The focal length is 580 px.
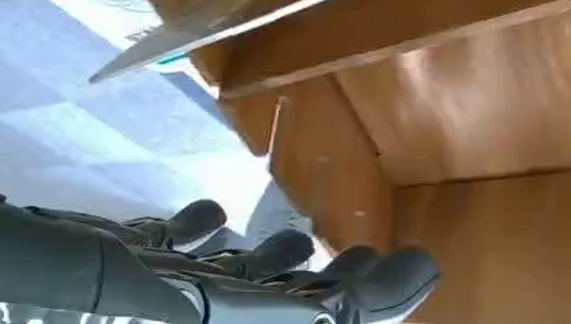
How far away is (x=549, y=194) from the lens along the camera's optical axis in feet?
0.619

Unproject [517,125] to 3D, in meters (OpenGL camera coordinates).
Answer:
(0.073, 0.012, -0.181)

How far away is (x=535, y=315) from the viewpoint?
0.173 m

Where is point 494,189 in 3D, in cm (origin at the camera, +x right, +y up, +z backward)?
(7.2, -0.9, -20.0)

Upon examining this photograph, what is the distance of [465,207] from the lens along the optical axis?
202mm

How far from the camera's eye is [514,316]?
176 millimetres

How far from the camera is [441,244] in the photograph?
0.200 m

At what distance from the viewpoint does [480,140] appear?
0.625 ft

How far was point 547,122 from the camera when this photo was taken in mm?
176

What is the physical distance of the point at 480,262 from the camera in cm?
19.0

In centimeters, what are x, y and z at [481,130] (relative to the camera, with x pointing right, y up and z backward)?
(6.4, 1.0, -18.7)

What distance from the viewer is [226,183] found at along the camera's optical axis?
2.287 m
